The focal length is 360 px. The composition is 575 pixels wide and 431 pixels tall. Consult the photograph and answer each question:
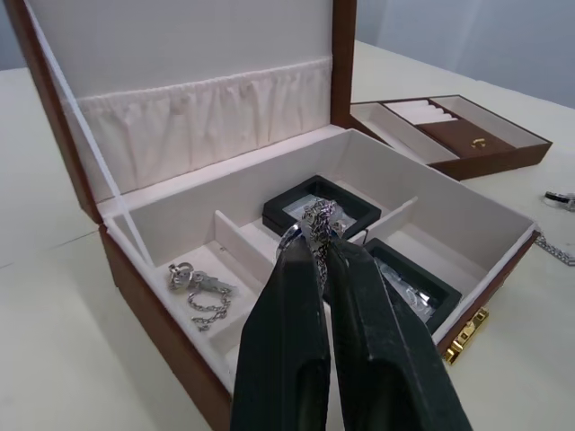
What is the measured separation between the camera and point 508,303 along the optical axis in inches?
9.86

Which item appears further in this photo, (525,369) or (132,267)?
(525,369)

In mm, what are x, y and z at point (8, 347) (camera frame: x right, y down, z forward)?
(-153, 73, 191)

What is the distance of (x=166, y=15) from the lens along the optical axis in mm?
205

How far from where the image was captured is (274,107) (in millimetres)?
276

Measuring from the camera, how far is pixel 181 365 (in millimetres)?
163

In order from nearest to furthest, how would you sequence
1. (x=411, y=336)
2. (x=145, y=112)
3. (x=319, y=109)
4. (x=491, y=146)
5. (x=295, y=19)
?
1. (x=411, y=336)
2. (x=145, y=112)
3. (x=295, y=19)
4. (x=319, y=109)
5. (x=491, y=146)

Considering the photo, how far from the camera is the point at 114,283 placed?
0.230 m

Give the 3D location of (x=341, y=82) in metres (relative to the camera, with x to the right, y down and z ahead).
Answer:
(0.046, -0.115, 0.308)

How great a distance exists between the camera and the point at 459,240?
0.273m

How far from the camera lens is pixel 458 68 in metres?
0.855

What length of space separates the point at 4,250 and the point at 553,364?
1.213 ft

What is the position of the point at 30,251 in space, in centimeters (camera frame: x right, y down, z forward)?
(-18.1, 2.6, 24.4)

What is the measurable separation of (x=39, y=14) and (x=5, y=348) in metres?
0.173

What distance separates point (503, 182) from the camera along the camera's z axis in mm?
387

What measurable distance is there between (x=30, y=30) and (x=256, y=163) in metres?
0.141

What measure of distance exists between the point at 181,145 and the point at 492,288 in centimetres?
20.5

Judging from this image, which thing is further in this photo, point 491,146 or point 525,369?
point 491,146

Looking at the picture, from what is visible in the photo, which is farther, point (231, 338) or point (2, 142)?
point (2, 142)

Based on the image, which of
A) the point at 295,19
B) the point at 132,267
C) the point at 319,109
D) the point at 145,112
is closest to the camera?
the point at 132,267

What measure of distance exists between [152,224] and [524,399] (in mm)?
236

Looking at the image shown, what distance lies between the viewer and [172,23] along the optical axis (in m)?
0.208
